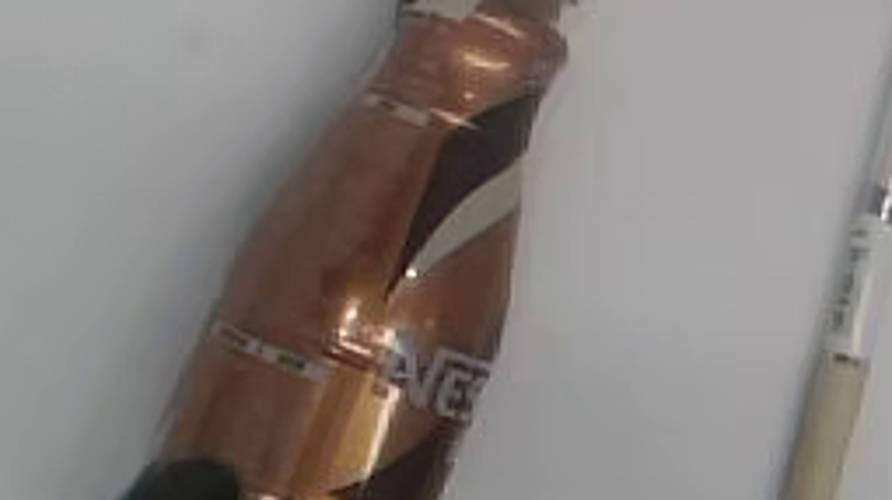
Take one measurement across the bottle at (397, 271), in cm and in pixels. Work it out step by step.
Actual span: about 5.1 cm
Opposite edges: (265, 219), (502, 314)
Span in the image = sqrt((502 - 265)^2 + (314 - 219)^2) = 255 px
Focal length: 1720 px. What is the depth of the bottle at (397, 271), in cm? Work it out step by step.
Depth = focal length * actual span / span in the image = 1720 * 5.1 / 255 = 34.4 cm
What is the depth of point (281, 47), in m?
0.38
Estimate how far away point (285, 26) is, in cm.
38.0
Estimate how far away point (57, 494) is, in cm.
36.9
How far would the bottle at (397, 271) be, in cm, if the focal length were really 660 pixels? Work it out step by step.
Depth = focal length * actual span / span in the image = 660 * 5.1 / 255 = 13.2 cm
